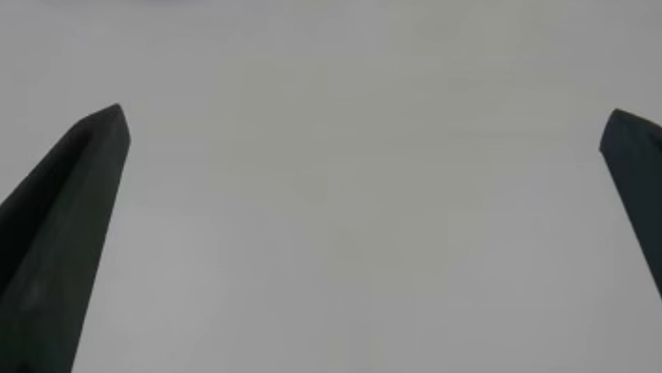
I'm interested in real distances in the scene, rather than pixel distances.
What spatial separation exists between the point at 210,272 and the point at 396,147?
0.399 feet

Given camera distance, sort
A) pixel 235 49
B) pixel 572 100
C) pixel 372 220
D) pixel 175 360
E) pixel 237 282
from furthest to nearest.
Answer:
pixel 235 49 → pixel 572 100 → pixel 372 220 → pixel 237 282 → pixel 175 360

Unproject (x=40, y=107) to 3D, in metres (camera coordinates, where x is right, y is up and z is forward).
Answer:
(-0.171, 0.046, 0.349)

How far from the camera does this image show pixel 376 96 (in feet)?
1.172

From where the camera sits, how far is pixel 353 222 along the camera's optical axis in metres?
0.293

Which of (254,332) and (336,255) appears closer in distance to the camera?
(254,332)

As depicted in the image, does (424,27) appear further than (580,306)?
Yes

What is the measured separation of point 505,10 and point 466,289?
242 mm

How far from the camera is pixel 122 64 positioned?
0.378 meters

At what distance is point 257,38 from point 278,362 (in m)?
0.231

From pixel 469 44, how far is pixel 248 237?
207mm

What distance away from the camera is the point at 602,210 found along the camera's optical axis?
0.978 ft

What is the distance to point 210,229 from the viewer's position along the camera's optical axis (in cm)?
28.8

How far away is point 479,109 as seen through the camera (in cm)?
35.1

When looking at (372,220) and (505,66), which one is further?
(505,66)

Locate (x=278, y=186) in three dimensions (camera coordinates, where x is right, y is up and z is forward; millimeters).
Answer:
(-27, 0, 308)

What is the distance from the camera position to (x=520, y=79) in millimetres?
370

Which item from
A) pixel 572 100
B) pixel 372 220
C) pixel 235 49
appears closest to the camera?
pixel 372 220

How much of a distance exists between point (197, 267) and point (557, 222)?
0.171m

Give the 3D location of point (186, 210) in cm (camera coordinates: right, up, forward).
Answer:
(-7.1, -1.2, 29.6)

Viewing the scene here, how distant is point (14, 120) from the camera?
0.341 meters

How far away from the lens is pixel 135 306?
0.260m

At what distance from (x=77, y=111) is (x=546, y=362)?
0.278 m
